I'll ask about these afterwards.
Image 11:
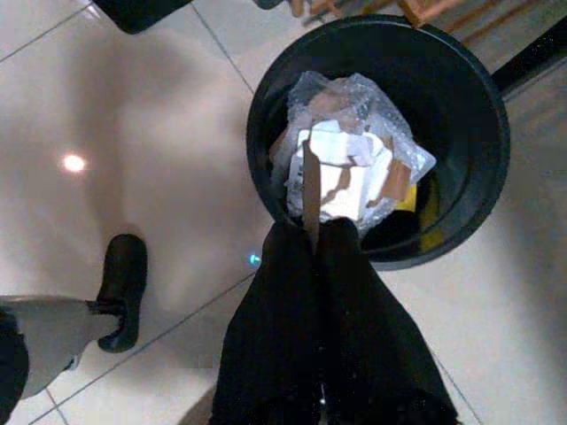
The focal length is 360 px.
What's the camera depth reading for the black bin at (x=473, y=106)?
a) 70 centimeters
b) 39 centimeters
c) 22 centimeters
b
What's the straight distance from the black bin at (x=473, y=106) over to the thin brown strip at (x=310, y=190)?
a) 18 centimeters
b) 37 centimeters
b
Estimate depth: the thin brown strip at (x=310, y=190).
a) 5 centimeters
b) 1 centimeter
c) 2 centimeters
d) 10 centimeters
d
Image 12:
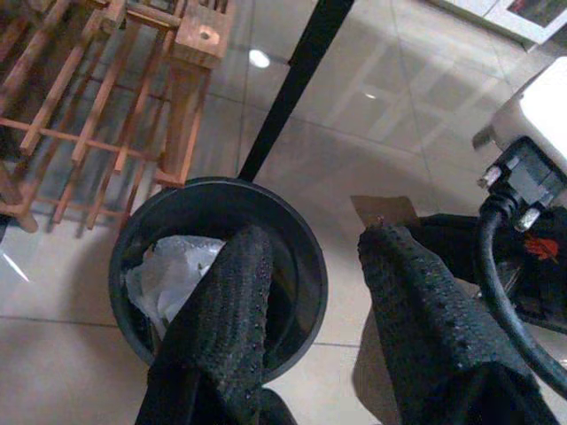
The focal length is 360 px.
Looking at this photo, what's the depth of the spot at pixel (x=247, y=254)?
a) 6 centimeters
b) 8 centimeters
b
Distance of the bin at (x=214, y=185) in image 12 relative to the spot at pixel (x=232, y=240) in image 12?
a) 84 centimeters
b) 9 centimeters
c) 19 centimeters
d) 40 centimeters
d
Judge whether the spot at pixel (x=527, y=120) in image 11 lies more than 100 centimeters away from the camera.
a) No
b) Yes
a
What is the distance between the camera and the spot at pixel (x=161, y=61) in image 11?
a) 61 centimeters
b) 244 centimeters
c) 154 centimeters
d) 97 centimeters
a
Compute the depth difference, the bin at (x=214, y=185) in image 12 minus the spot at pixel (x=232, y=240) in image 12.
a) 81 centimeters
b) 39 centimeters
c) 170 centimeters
b
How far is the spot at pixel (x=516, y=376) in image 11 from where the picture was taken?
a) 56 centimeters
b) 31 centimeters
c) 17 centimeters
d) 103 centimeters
a
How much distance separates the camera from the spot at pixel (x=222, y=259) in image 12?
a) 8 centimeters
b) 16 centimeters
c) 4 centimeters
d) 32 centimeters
a
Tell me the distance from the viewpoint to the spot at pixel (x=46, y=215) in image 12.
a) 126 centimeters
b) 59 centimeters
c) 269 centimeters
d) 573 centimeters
b
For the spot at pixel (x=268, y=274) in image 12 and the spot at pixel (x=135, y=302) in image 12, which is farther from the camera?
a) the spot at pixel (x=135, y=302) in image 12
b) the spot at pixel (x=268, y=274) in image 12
a
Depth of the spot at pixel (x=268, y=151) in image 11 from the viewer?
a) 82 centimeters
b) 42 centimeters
b
